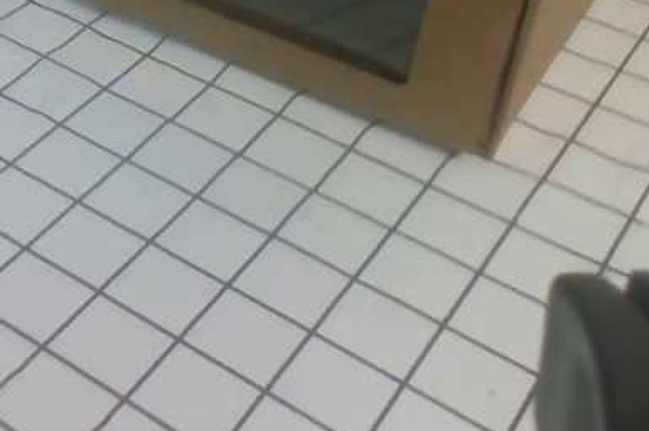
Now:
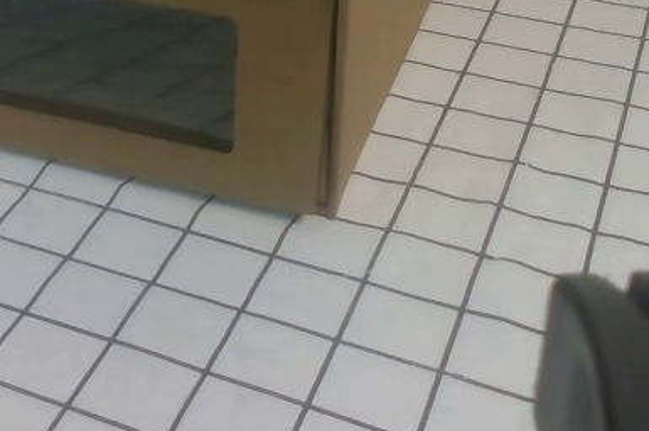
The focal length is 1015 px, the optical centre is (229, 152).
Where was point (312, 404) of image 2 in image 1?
[448, 325]
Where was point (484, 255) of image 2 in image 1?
[634, 218]
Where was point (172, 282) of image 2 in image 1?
[332, 193]
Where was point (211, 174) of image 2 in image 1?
[382, 99]
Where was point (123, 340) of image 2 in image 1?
[283, 237]
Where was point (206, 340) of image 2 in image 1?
[357, 251]
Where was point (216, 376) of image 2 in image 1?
[363, 284]
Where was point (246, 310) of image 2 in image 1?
[398, 230]
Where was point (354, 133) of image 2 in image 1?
[525, 84]
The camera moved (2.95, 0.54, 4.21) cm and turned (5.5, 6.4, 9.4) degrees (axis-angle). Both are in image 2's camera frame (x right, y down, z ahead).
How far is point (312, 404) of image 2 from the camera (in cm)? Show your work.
Match in image 1: (448, 325)
Lens distortion: small
With the camera's turn undone = (448, 325) rotated by (-5.5, -6.4, -9.4) degrees = (368, 393)
Disparity in x = 368 − 312 = 56 px
Pixels from centre = 368 − 229 = 139 px
Depth = (focal length × move right − pixels from centre × move ahead) / disparity = (1015 × 2.95 − 139 × 4.21) / 56 = (2994.25 − 585.19) / 56 = 2409.06 / 56 = 43.0 cm
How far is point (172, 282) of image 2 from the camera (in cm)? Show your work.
Match in image 1: (332, 193)
Lens distortion: small
With the camera's turn undone = (332, 193) rotated by (-5.5, -6.4, -9.4) degrees = (232, 282)
Disparity in x = 232 − 172 = 60 px
Pixels from centre = 232 − 229 = 3 px
Depth = (focal length × move right − pixels from centre × move ahead) / disparity = (1015 × 2.95 − 3 × 4.21) / 60 = (2994.25 − 12.63) / 60 = 2981.62 / 60 = 49.7 cm
